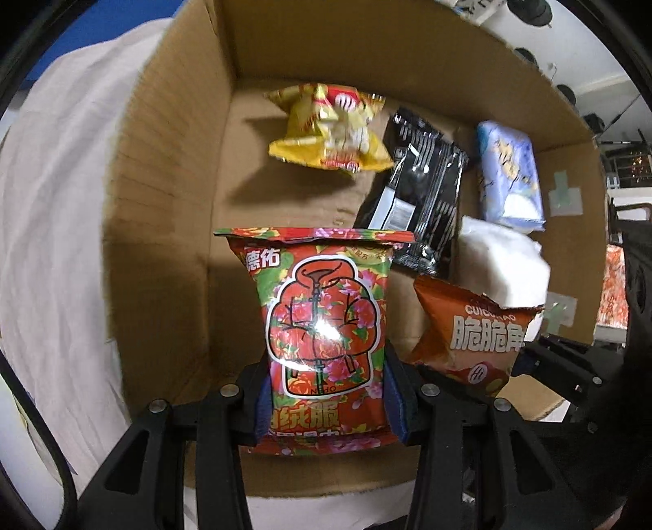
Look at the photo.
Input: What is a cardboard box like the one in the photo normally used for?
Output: storing or shipping things
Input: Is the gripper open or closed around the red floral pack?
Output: open, jaws apart
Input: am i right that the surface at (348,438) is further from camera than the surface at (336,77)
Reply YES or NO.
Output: NO
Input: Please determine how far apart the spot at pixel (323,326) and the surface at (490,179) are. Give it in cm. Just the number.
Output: 19.1
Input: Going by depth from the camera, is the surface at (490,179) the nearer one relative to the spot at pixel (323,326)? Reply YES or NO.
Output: NO
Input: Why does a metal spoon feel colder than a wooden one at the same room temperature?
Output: Metal conducts heat away from your hand faster than wood does.
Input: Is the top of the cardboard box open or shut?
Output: open
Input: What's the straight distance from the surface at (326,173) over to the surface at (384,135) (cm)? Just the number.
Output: 5.8
